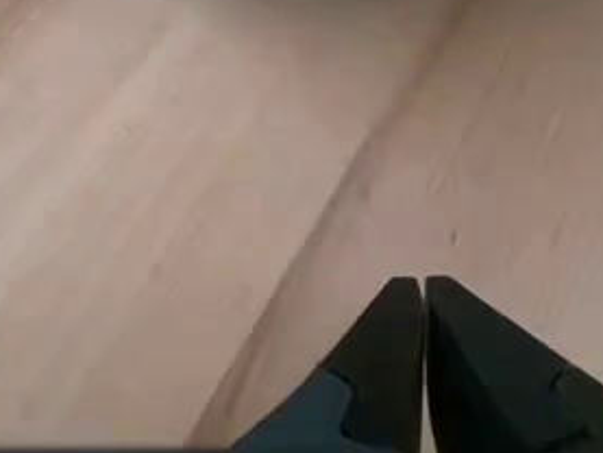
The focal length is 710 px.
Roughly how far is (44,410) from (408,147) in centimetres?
8.1

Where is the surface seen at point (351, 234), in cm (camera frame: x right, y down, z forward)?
(1.0, 0.1, 13.4)

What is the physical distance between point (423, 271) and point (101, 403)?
0.061m

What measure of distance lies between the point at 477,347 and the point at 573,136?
0.083 metres

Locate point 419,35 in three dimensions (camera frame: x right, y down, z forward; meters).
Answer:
(0.026, -0.042, 0.151)

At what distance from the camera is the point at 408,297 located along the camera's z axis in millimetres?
96

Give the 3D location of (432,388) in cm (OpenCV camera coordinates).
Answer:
(1.7, 2.1, 9.0)

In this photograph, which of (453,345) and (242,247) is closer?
(453,345)

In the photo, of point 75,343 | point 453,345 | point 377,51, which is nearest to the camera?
point 453,345

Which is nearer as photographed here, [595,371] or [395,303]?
[395,303]

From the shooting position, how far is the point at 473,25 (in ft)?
0.502

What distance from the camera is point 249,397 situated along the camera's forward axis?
0.123 m

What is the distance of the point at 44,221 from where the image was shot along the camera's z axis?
133 millimetres

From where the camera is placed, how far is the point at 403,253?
13.4cm

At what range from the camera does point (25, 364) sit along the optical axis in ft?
0.406

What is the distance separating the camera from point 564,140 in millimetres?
144

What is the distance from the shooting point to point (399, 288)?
10.0 centimetres

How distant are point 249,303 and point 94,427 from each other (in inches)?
1.27

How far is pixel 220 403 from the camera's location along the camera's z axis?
123 millimetres

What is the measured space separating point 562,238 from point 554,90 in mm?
34

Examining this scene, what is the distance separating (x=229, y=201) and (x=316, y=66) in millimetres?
35

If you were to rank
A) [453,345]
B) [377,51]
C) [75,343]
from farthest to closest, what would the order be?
1. [377,51]
2. [75,343]
3. [453,345]

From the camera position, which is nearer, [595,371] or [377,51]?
[595,371]
